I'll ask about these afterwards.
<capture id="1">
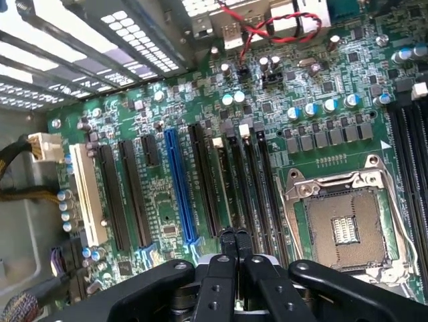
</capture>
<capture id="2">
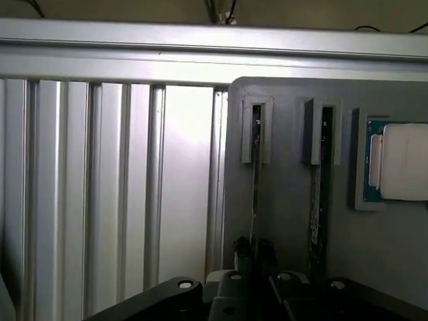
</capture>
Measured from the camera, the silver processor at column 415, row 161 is 6.3in away.
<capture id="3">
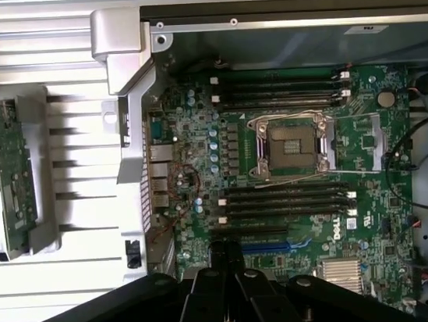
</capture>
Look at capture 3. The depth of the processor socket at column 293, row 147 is 14.2in.
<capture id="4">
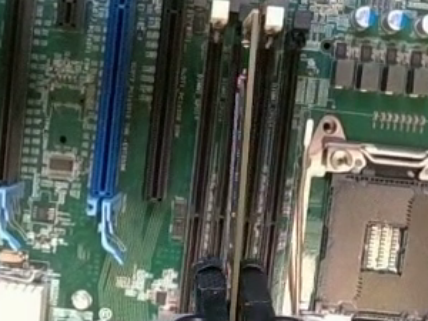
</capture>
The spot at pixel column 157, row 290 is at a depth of 9.2in.
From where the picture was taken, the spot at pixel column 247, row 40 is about 8.6in away.
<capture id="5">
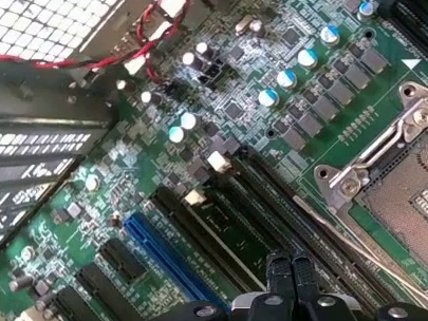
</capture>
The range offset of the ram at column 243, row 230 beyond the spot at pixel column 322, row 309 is 3.9in.
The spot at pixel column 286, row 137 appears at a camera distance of 7.7in.
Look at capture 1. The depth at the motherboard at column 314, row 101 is 7.6in.
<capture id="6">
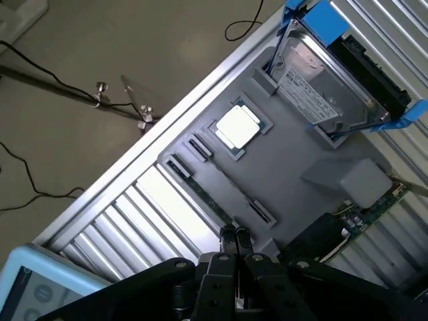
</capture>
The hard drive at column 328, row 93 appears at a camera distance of 8.4in.
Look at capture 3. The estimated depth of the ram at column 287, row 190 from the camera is 14.2in.
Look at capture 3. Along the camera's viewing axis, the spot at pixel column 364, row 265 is 14.4in out.
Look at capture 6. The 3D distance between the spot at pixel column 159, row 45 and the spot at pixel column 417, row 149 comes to 46.0in.
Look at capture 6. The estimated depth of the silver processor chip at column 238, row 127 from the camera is 12.4in.
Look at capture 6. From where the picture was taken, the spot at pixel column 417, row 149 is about 12.7in away.
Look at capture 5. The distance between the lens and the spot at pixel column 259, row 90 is 8.1in.
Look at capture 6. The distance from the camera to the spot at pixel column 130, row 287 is 3.4in.
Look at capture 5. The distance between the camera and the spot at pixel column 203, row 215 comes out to 8.2in.
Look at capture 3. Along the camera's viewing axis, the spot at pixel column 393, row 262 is 14.7in out.
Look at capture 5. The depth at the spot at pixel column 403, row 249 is 7.4in.
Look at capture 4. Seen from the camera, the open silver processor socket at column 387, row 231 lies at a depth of 9.2in.
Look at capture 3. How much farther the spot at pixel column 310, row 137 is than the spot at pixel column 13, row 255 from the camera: 2.3in.
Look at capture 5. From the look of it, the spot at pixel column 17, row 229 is 9.8in from the camera.
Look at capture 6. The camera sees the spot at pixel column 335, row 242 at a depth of 9.9in.
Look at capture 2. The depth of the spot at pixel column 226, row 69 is 7.4in.
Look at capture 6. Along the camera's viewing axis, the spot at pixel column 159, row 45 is 48.3in out.
